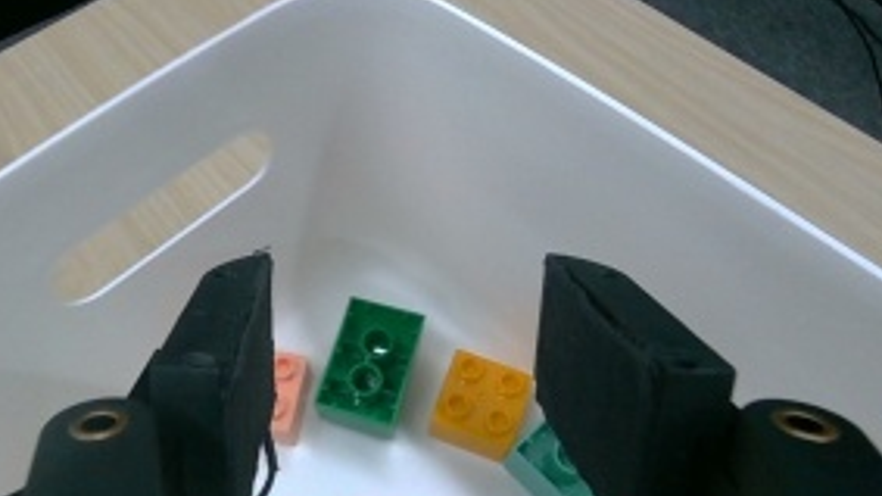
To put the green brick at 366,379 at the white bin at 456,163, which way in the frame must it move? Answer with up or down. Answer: Up.
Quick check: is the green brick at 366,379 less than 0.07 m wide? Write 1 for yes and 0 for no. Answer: 1
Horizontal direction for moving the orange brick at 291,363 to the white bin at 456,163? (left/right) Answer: Right.
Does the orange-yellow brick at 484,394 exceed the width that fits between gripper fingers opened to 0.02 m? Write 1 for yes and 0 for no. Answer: 1
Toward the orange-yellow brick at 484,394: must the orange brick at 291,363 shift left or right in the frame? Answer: Right.
